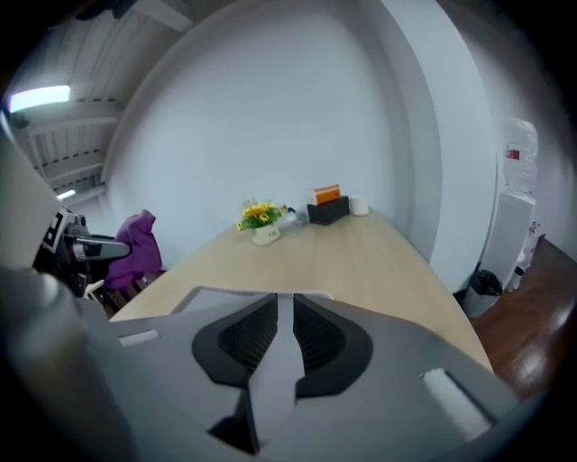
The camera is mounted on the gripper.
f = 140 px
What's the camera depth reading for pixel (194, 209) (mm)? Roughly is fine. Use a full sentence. Looking through the camera, pixel (194, 209) is about 1085 mm away.
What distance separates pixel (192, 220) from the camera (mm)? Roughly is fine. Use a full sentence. From where the picture was taken, pixel (192, 220) is about 1141 mm away.
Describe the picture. A fisheye view past a gripper shows a light wooden table with yellow flowers in a pot, an orange and white box on a dark object, and a white wall behind, with something purple to the left and a bin to the right.
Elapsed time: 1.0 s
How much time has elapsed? 1.0 s
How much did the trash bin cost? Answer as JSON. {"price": null, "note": "can't tell from the photo"}
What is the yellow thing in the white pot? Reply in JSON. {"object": "flowers"}
